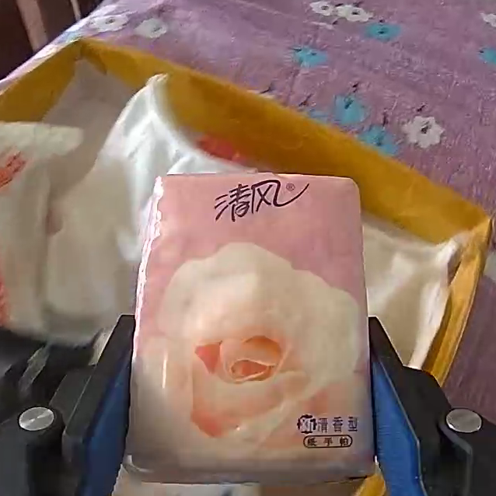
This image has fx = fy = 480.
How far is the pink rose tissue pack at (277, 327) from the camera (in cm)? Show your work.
True size: about 5.2 cm
Endpoints: (135, 327), (368, 328)
Apparent size = sqrt((368 - 135)^2 + (328 - 327)^2) = 233 px
Distance = focal length * true size / apparent size = 480 * 5.2 / 233 = 10.7 cm
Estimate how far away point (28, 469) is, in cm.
6.2
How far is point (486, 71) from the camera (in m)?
0.29
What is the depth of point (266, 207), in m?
0.12
